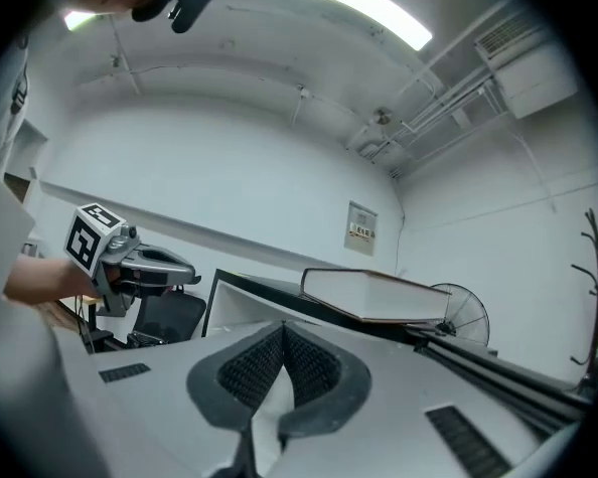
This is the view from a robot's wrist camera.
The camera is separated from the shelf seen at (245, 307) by 0.37 m.
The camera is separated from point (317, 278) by 0.22 m.
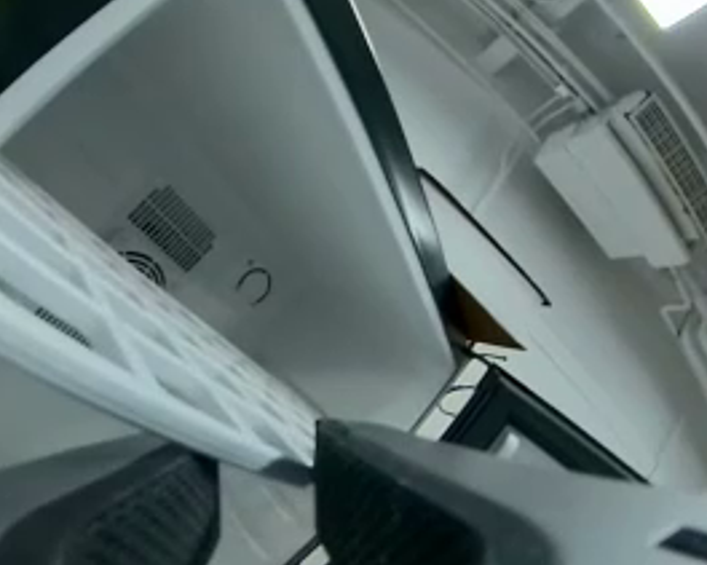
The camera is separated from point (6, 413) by 0.28 m.
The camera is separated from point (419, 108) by 2.20 m.
